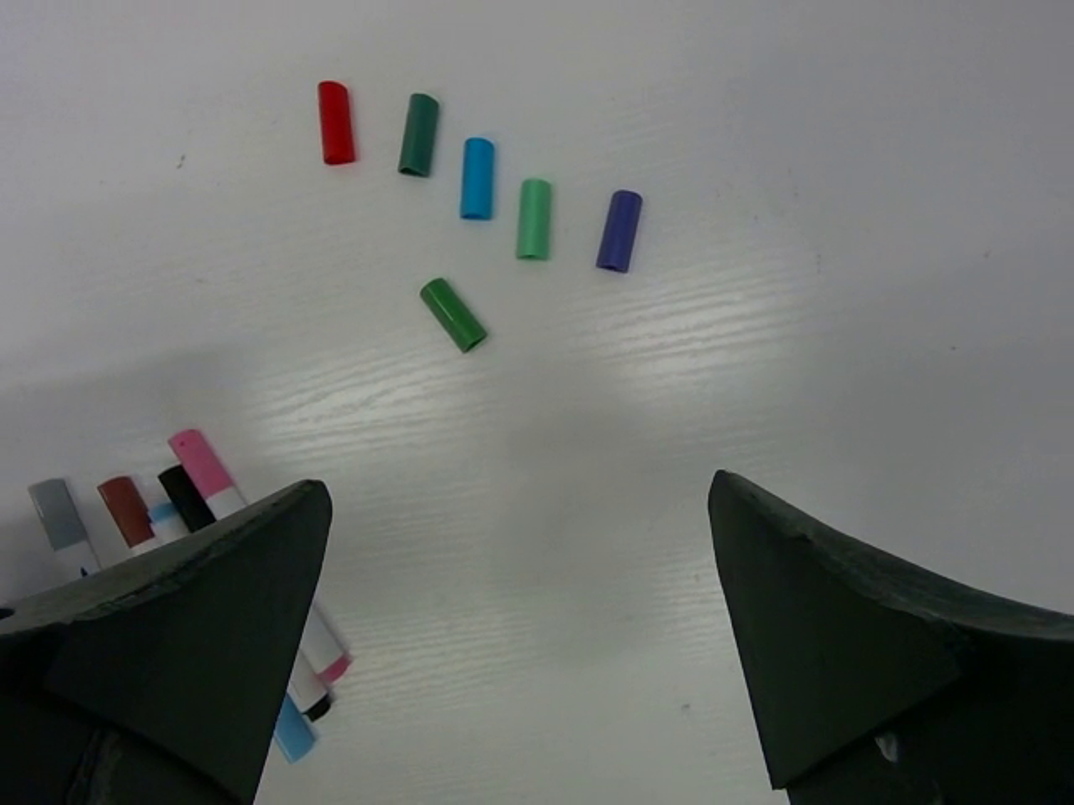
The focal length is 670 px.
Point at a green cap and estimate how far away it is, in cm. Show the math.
Position in the image: (534, 208)
Opposite edges: (532, 259), (536, 179)
Apparent size = sqrt((536 - 532)^2 + (259 - 179)^2) = 80 px
True size: about 3.2 cm
Distance = focal length * true size / apparent size = 670 * 3.2 / 80 = 26.8 cm
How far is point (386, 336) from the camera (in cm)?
27.3
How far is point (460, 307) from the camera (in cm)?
26.6
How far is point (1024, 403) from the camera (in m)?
0.258
